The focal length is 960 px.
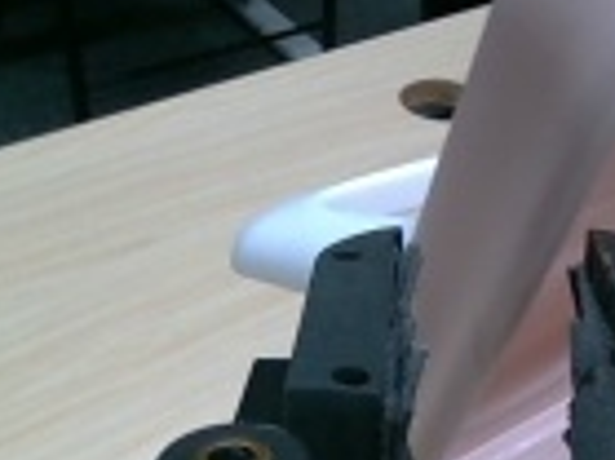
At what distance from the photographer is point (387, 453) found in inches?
3.03

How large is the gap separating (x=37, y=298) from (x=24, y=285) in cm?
1.2

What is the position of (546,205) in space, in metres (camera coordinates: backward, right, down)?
(-0.085, 0.022, -0.002)

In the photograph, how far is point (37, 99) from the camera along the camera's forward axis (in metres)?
1.80

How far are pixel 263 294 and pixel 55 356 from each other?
9.5 cm

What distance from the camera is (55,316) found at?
443 millimetres

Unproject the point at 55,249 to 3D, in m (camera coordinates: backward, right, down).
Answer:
(-0.478, -0.119, 0.010)

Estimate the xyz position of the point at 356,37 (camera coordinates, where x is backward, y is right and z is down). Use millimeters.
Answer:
(-2045, 109, -404)

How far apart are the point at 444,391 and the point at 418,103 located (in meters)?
0.50

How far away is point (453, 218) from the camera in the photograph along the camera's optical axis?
9.8 cm

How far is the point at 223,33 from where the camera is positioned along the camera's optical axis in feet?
6.62

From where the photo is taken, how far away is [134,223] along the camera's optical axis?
49.5 centimetres

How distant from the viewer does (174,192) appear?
0.52 m

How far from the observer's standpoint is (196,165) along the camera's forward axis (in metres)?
0.53

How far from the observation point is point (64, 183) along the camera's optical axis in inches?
20.54
